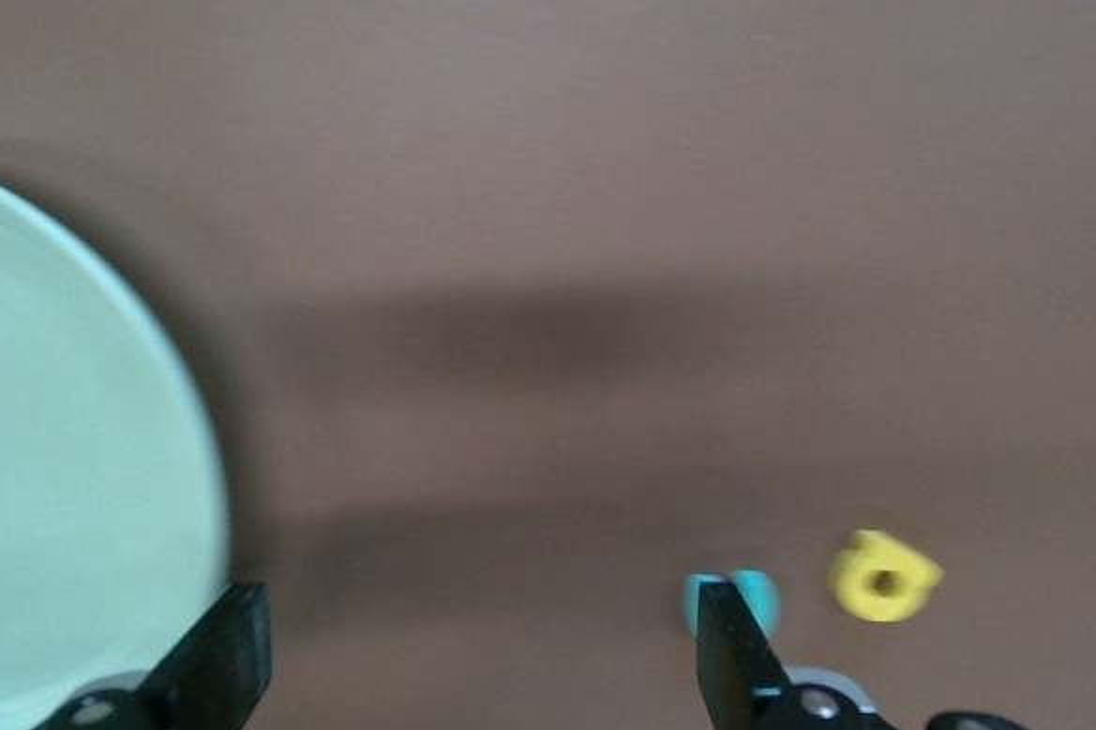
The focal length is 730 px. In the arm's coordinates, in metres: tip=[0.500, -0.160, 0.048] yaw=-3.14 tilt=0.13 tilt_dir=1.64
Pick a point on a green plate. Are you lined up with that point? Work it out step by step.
Green plate: at (77, 517)
Spot straight below the gripper: (495, 489)
Gap right in the image: about -0.124 m
Gap up in the image: about -0.003 m
Image right, in the arm's axes = (cos(yaw), sin(yaw)) = (cos(-3.14), sin(-3.14)) = (-1.000, -0.002)
Image up, in the arm's axes = (-sin(yaw), cos(yaw)) = (0.002, -1.000)
Move = gap right * image right + gap up * image up = -0.124 * (-1.000, -0.002) + (-0.003) * (0.002, -1.000) = (0.124, 0.003) m
Goal = tip + move = (0.500, -0.160) + (0.124, 0.003) = (0.624, -0.157) m
Distance to move = sqrt(0.124^2 + 0.003^2) = 0.124 m
Lined up (within 0.02 m)? 0.124 >= 0.02, so no
